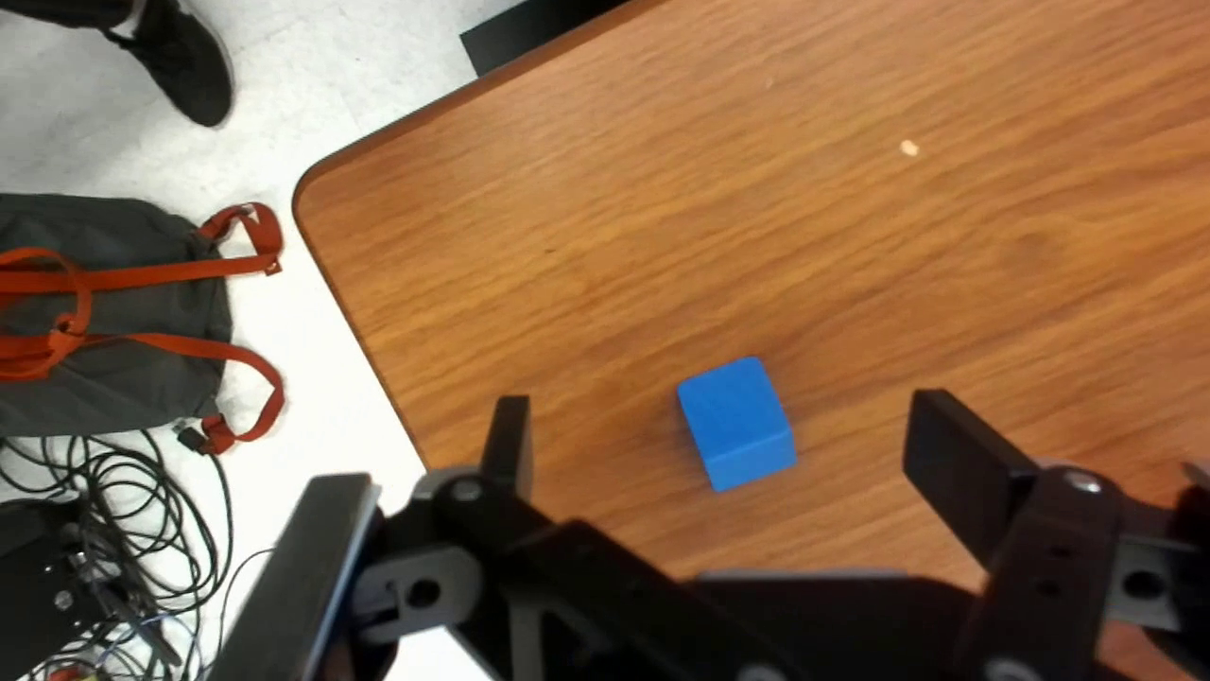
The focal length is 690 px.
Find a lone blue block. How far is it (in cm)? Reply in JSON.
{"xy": [736, 417], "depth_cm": 21.6}
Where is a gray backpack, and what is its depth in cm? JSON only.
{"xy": [146, 310], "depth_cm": 90.2}
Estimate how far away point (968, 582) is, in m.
0.244
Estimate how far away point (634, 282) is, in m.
0.223
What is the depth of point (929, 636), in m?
0.084
